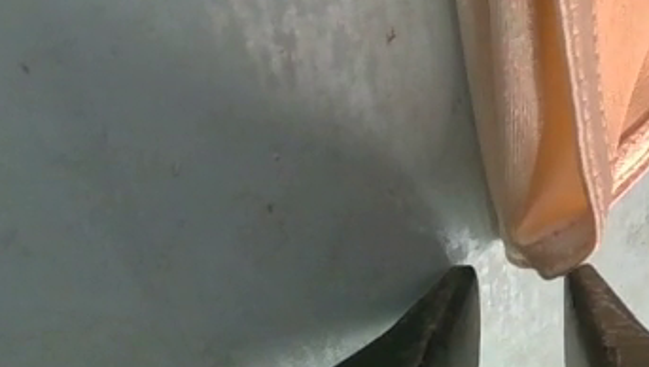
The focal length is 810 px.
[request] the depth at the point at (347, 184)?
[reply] 12 cm
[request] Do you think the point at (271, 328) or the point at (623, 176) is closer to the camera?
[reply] the point at (271, 328)
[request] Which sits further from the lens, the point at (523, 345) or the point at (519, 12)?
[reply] the point at (523, 345)
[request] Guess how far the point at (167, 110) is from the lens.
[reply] 10 cm
